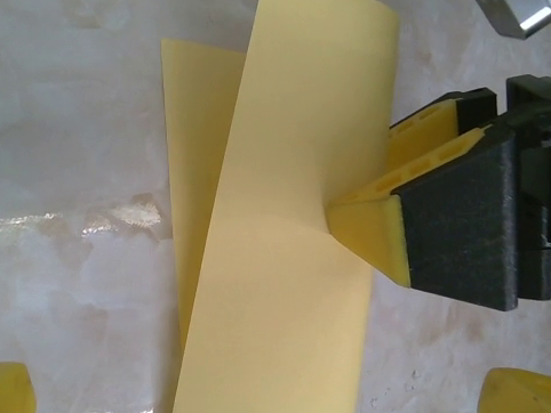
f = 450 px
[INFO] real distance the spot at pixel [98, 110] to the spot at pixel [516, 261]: 150 millimeters.
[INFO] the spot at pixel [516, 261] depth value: 138 millimeters.
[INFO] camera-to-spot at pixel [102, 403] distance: 163 millimeters.
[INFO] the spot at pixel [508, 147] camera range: 125 millimeters.
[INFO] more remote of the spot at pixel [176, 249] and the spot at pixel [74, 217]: The spot at pixel [176, 249].
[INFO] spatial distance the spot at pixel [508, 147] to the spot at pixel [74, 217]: 140 millimeters.
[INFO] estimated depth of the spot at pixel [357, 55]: 173 millimeters.
